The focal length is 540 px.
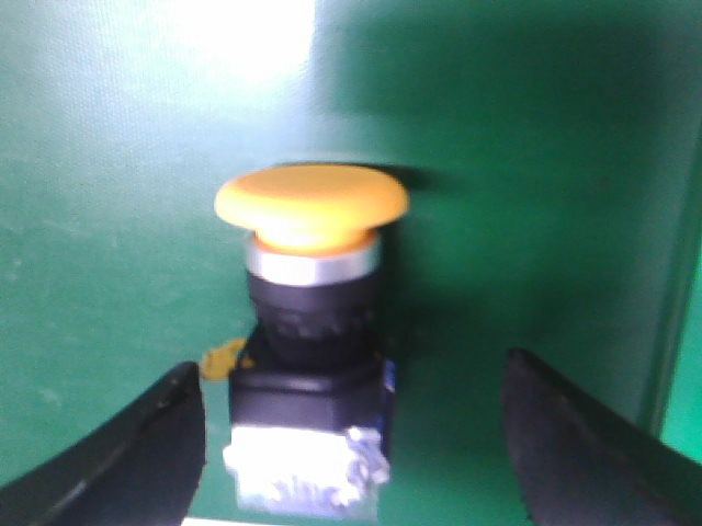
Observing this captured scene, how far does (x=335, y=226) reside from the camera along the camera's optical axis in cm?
10.9

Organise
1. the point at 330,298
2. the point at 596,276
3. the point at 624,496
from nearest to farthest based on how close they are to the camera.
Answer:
1. the point at 624,496
2. the point at 330,298
3. the point at 596,276

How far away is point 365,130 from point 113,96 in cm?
6.1

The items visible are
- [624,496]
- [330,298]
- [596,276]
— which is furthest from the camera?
[596,276]

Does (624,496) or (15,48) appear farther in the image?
(15,48)

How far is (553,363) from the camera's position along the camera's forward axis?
0.461 ft

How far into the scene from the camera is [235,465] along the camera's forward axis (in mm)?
120

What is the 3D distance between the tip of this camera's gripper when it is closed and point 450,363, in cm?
3.6

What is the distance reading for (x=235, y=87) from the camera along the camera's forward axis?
12.7 centimetres

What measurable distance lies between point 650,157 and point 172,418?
0.380 feet

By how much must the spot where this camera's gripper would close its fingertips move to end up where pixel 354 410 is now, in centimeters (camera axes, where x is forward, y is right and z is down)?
(0.0, -0.1, 0.3)

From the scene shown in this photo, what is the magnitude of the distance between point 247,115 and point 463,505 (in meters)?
0.122

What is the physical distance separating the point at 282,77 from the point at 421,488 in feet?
0.384

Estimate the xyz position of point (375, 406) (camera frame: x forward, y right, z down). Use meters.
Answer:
(0.119, 0.006, 0.034)

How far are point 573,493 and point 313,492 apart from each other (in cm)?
5.7

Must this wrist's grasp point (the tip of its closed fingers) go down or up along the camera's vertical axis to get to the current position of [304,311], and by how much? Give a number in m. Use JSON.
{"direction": "up", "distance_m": 0.019}

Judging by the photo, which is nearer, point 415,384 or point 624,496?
point 624,496

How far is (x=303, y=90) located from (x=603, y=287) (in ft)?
0.286

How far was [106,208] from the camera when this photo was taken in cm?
13.8

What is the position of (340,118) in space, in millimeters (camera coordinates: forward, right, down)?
(127, -2, -31)

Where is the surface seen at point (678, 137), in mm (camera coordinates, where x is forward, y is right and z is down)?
(123, 74, -25)

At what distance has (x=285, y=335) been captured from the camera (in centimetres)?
11.6

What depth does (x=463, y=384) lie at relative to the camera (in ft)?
0.473

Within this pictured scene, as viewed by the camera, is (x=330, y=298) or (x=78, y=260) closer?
(x=330, y=298)

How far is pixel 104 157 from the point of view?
0.135m

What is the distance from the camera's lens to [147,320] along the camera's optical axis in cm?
14.7

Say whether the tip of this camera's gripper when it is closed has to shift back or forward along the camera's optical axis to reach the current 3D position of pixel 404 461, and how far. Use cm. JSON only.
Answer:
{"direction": "forward", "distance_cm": 3.6}
